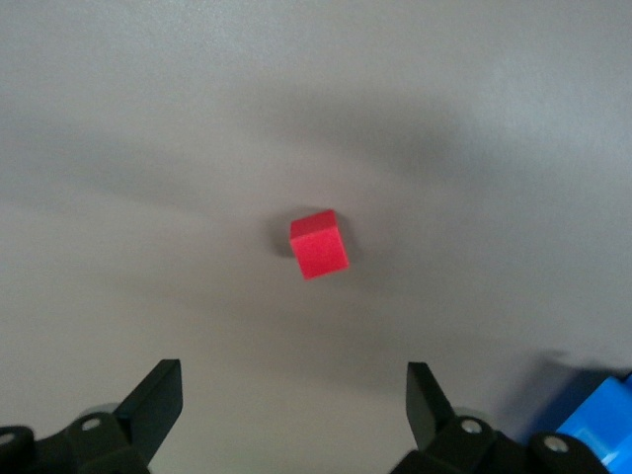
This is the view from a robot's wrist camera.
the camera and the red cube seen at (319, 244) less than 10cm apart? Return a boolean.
False
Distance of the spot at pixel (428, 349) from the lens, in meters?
0.351m
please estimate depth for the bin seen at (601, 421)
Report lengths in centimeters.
32.7cm
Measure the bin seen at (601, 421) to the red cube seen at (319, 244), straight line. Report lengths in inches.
11.6in
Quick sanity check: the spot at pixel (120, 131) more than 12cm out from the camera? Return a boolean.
True
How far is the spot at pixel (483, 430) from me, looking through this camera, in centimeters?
10.2cm
